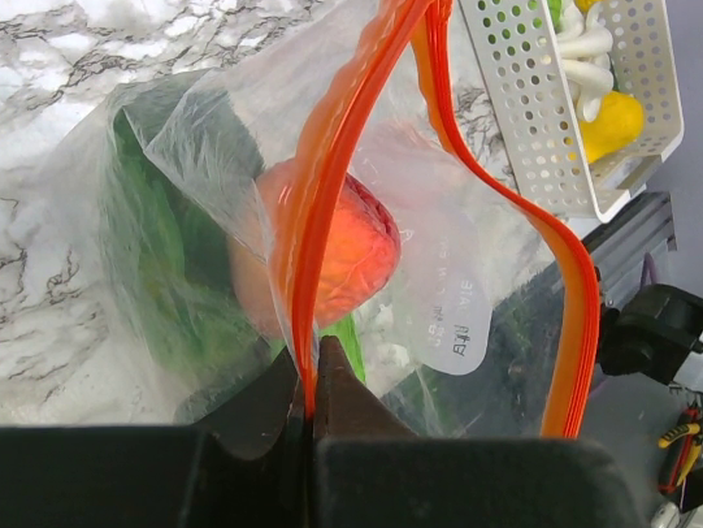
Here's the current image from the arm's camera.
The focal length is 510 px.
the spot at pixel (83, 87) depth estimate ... 29.0 cm
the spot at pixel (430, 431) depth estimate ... 47.7 cm
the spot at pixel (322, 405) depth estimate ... 9.0 cm
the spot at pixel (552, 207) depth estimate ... 51.3 cm
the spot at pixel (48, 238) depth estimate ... 28.2 cm
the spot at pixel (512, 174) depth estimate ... 53.1 cm
